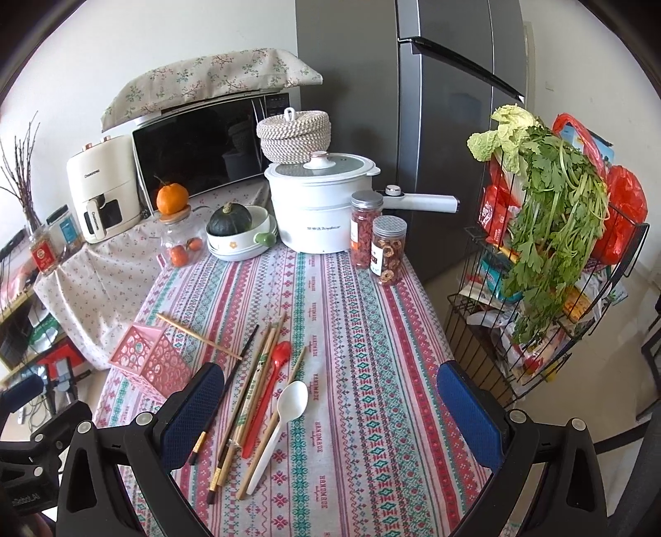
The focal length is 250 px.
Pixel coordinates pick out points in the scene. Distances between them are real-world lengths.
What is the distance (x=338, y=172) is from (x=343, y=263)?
18.8 centimetres

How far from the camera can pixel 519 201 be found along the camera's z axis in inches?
12.27

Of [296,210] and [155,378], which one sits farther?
[296,210]

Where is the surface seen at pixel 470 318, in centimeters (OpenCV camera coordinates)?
(30.1, 6.0, 49.4)

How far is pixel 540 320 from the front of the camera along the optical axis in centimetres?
25.3

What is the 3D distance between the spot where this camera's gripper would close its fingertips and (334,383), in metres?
0.22

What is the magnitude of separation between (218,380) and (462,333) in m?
0.57

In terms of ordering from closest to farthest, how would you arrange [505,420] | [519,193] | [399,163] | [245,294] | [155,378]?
1. [505,420]
2. [155,378]
3. [519,193]
4. [245,294]
5. [399,163]

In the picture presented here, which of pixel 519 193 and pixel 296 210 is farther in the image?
pixel 296 210

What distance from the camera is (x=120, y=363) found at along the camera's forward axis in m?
0.25

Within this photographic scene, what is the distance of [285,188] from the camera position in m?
0.45

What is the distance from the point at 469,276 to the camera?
54.3 cm

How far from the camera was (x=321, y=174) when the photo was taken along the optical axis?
45.4 cm

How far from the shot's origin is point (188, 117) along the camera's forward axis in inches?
18.02

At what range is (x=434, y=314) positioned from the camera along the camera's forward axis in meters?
0.42

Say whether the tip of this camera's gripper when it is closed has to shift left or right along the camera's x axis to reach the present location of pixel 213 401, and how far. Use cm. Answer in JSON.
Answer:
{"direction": "left", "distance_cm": 5.2}

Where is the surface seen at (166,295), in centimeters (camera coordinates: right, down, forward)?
(-36.2, 1.0, 47.1)

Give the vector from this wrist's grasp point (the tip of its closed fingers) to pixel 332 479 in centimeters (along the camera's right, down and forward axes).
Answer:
(-0.1, 17.2, 9.7)

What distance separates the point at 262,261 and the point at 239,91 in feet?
1.52

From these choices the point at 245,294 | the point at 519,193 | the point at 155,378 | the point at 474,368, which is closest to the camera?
the point at 155,378

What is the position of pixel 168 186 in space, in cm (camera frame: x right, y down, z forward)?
(-37.4, -23.8, 45.9)

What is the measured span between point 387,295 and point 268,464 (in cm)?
33.6

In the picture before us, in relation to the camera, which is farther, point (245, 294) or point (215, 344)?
point (245, 294)

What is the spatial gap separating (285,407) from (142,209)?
72.7cm

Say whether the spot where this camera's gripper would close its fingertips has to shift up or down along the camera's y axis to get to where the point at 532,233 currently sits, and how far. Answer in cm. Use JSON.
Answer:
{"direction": "up", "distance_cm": 9.8}

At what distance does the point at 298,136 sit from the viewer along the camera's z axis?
452mm

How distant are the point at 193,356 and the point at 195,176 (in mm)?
489
